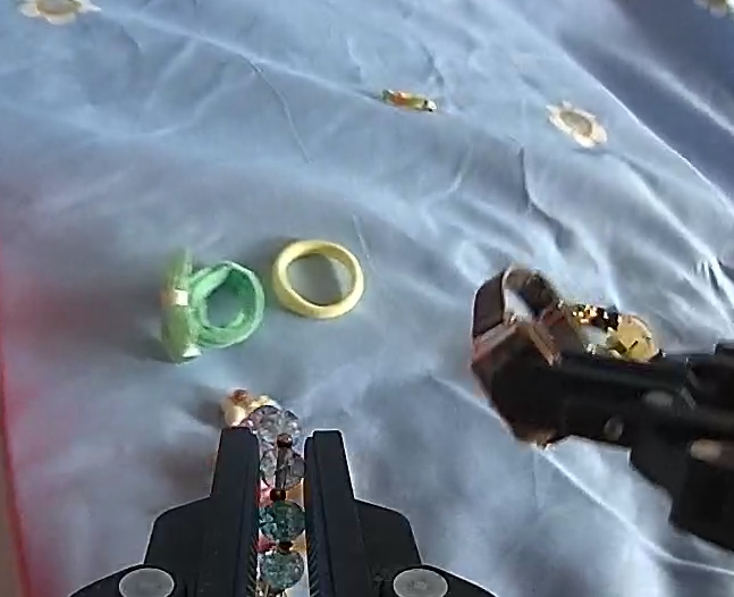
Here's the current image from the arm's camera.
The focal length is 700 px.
the camera and the spot at pixel column 537, row 25 less than 110 cm apart? Answer: yes
How far does the spot at pixel column 475, row 164 lie from the point of view of this shot? Answer: 36.3 cm
Not the pixel distance, the real one: how far is the spot at pixel column 475, row 164 from the spot at pixel column 537, row 25? Answer: 25.7 cm
What is the distance between the camera and the spot at pixel column 313, row 311? Answer: 27.6 cm
Find the depth of the spot at pixel column 177, row 15. Answer: 37.7 cm
Is it the case that the spot at pixel column 367, row 425 lies farther from the camera than the spot at pixel column 69, row 30? Answer: no
Please determine how far apart the spot at pixel column 313, row 311 and the spot at pixel column 279, row 361 are. Answer: 2.6 cm
